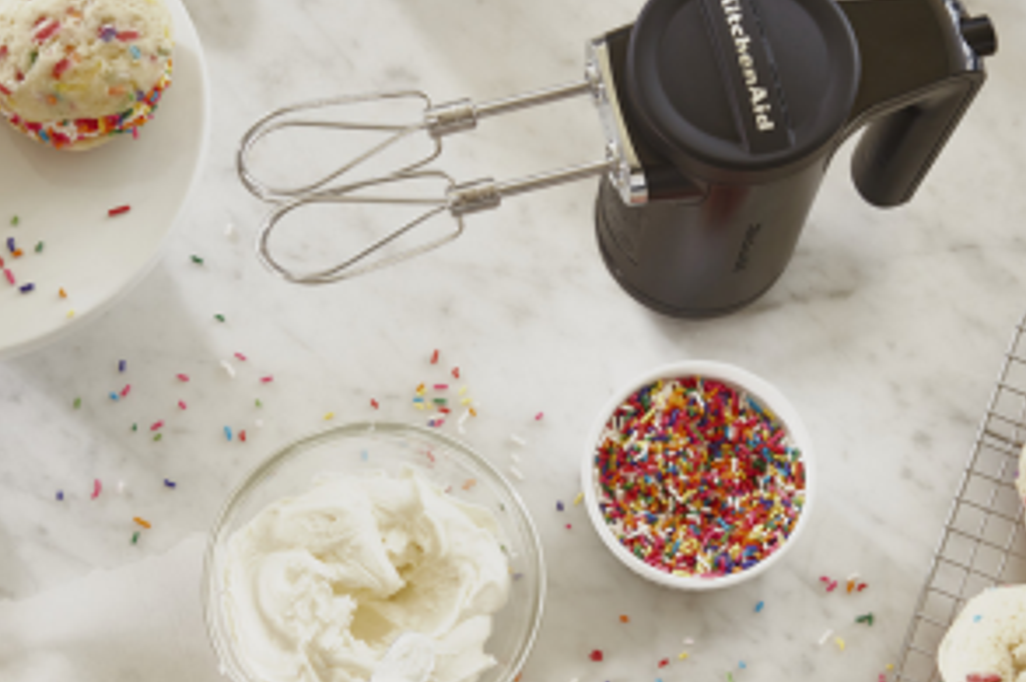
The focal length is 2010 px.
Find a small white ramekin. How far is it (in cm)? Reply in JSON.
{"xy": [761, 396], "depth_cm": 86.5}
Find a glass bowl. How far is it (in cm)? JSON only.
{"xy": [390, 459], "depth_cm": 86.4}
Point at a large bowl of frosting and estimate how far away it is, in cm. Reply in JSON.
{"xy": [372, 578], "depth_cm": 81.9}
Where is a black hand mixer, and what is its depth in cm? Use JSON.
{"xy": [681, 134], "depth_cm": 74.1}
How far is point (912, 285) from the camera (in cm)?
91.8
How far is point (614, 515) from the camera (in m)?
0.855
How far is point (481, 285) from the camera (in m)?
0.902
